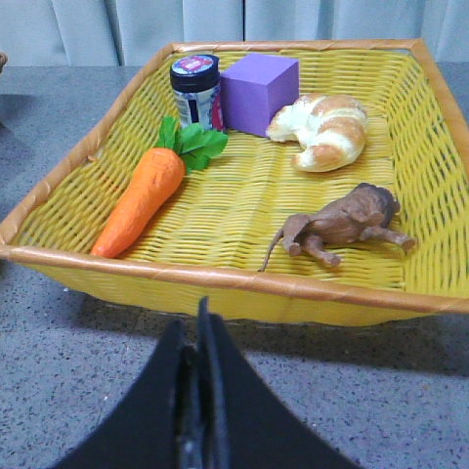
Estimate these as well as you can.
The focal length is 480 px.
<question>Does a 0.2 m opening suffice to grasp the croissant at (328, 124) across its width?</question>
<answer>yes</answer>
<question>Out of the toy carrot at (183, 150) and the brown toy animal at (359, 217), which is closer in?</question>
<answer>the brown toy animal</answer>
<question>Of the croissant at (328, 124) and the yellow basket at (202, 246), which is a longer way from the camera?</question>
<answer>the croissant</answer>
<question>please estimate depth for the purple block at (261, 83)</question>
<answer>0.458 m</answer>
